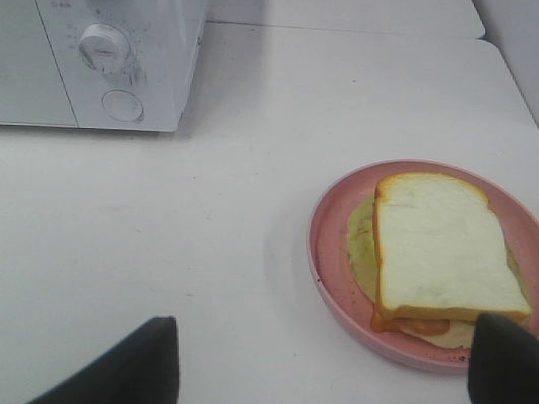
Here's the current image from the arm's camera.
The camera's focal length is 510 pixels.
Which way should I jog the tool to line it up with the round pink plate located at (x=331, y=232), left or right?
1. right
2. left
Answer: 1.
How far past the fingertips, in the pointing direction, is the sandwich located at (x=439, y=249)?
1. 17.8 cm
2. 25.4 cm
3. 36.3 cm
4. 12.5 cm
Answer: 2.
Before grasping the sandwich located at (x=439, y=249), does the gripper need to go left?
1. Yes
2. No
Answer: 2.
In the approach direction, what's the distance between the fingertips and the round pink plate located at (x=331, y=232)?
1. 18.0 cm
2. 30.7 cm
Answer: 2.
